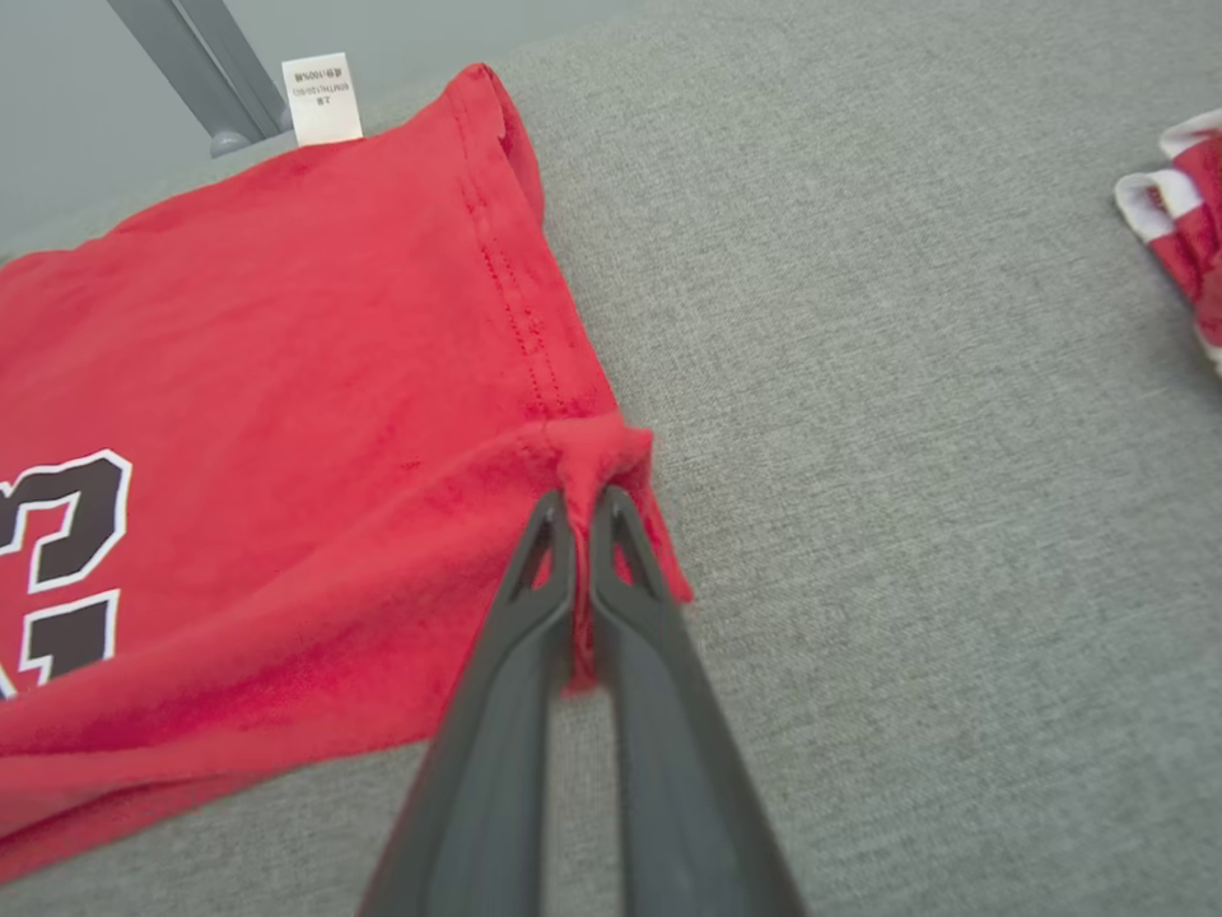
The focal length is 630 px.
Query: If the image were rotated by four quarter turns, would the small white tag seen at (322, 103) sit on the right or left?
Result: Left
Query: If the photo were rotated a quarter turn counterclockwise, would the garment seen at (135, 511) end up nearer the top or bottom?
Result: Bottom
